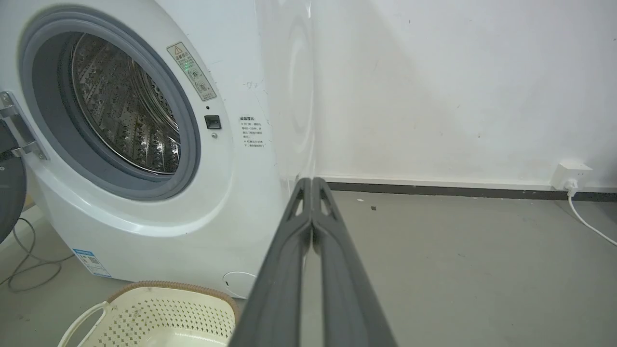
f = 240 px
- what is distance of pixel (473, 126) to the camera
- Somewhere near 79.0 cm.
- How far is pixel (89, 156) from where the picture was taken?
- Roughly 49.3 cm.
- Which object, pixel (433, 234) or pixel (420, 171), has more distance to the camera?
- Pixel (420, 171) is deeper.
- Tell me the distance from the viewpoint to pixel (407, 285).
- Somewhere near 62.7 cm.
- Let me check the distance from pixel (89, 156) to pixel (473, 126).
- My estimate is 108.3 cm.
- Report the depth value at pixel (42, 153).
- Roughly 46.1 cm.
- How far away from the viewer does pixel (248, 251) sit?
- The camera is 48.3 cm from pixel (248, 251).
